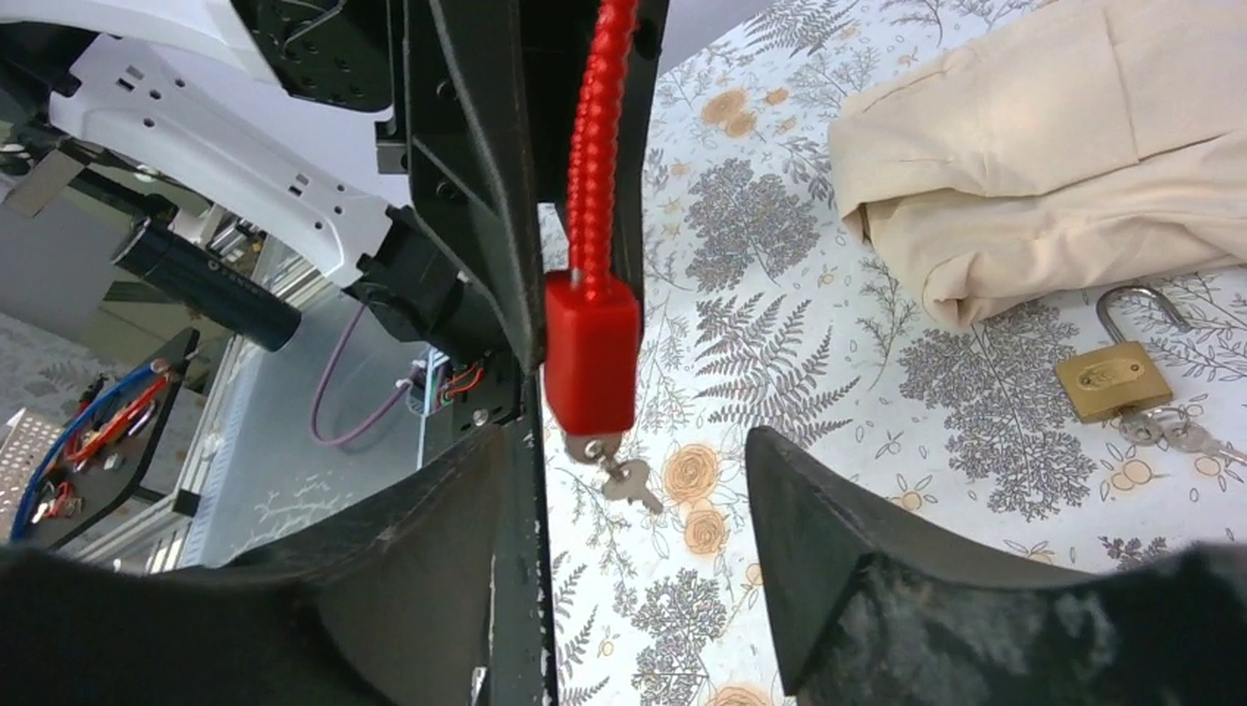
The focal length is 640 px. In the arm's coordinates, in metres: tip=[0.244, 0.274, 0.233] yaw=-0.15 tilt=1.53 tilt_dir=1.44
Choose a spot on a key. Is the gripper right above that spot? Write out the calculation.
Key: pixel (1188, 437)
Going straight down, the gripper lands at: (626, 438)
Offset right in the picture ≈ 0.152 m
Offset up in the picture ≈ 0.065 m
Picture right, in the arm's axes = (cos(yaw), sin(yaw)) = (cos(-0.15), sin(-0.15)) = (0.989, -0.149)
Picture up, in the arm's axes = (-sin(yaw), cos(yaw)) = (0.149, 0.989)
Move = offset right × picture right + offset up × picture up = 0.152 × (0.989, -0.149) + 0.065 × (0.149, 0.989) = (0.160, 0.042) m
Goal = tip + move = (0.244, 0.274) + (0.160, 0.042) = (0.404, 0.316) m
Distance to move = √(0.160² + 0.042²) = 0.165 m
Lined up (within 0.02 m)? 0.165 ≥ 0.02, so no
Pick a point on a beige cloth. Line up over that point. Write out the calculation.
Beige cloth: pixel (1041, 161)
Going straight down, the gripper lands at: (626, 438)
Offset right in the picture ≈ 0.149 m
Offset up in the picture ≈ 0.211 m
Picture right, in the arm's axes = (cos(yaw), sin(yaw)) = (cos(-0.15), sin(-0.15)) = (0.989, -0.149)
Picture up, in the arm's axes = (-sin(yaw), cos(yaw)) = (0.149, 0.989)
Move = offset right × picture right + offset up × picture up = 0.149 × (0.989, -0.149) + 0.211 × (0.149, 0.989) = (0.179, 0.186) m
Goal = tip + move = (0.244, 0.274) + (0.179, 0.186) = (0.423, 0.460) m
Distance to move = √(0.179² + 0.186²) = 0.258 m
Already lined up (within 0.02 m)? 0.258 ≥ 0.02, so no
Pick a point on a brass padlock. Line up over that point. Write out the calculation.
Brass padlock: pixel (1110, 378)
Going straight down, the gripper lands at: (626, 438)
Offset right in the picture ≈ 0.134 m
Offset up in the picture ≈ 0.097 m
Picture right, in the arm's axes = (cos(yaw), sin(yaw)) = (cos(-0.15), sin(-0.15)) = (0.989, -0.149)
Picture up, in the arm's axes = (-sin(yaw), cos(yaw)) = (0.149, 0.989)
Move = offset right × picture right + offset up × picture up = 0.134 × (0.989, -0.149) + 0.097 × (0.149, 0.989) = (0.147, 0.076) m
Goal = tip + move = (0.244, 0.274) + (0.147, 0.076) = (0.391, 0.350) m
Distance to move = √(0.147² + 0.076²) = 0.165 m
Already lined up (within 0.02 m)? 0.165 ≥ 0.02, so no
